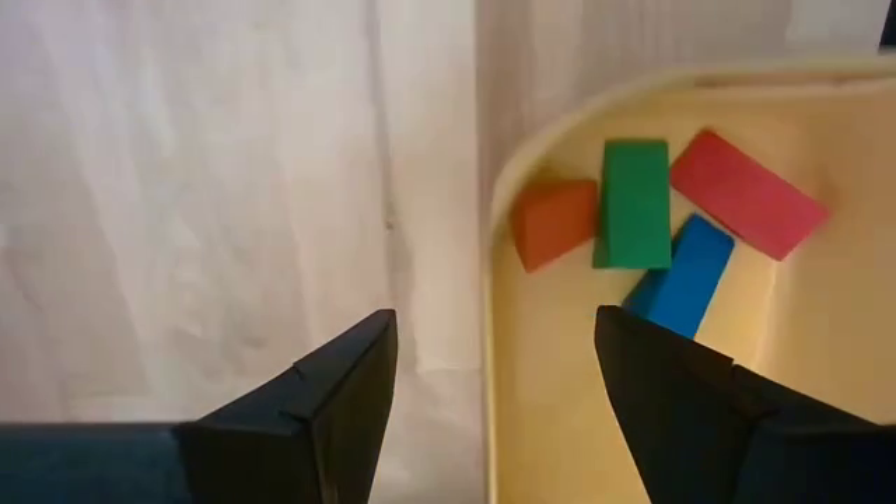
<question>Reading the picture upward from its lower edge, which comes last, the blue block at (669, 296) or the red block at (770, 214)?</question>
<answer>The red block.</answer>
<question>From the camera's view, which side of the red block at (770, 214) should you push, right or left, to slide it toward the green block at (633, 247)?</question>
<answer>Right.</answer>
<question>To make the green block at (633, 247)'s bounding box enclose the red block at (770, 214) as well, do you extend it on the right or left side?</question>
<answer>Right.</answer>
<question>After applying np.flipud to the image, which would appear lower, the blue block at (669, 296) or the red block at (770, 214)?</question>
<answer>The red block.</answer>
